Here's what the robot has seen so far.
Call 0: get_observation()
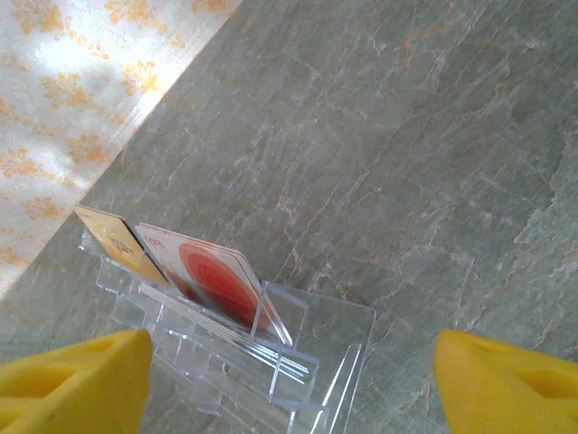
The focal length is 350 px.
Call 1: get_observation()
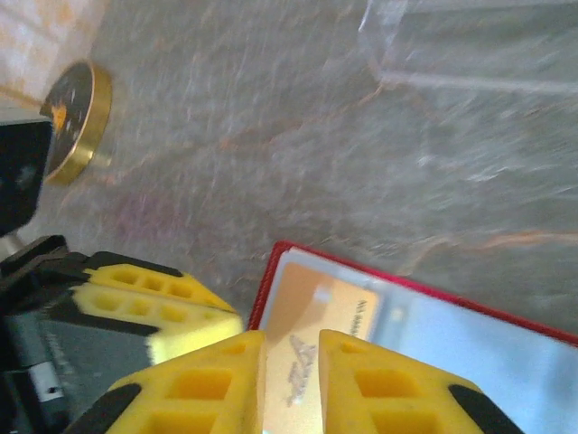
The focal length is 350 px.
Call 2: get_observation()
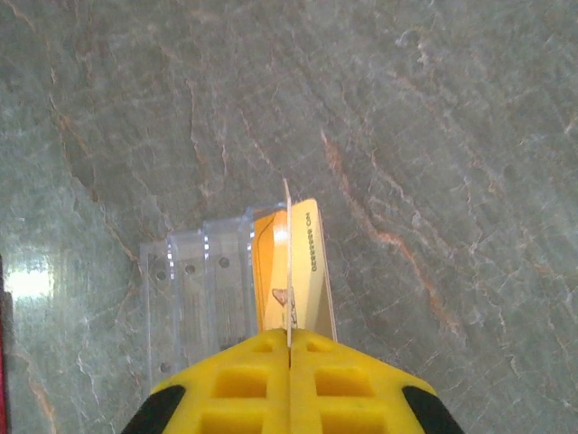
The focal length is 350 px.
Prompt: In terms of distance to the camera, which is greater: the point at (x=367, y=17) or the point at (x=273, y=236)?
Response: The point at (x=367, y=17)

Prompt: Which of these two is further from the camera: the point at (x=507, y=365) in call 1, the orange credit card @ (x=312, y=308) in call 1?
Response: The orange credit card @ (x=312, y=308) in call 1

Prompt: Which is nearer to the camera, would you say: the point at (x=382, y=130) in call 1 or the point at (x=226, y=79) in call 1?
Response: The point at (x=382, y=130) in call 1

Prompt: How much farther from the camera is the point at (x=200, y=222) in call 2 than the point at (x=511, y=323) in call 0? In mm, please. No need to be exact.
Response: 94 millimeters

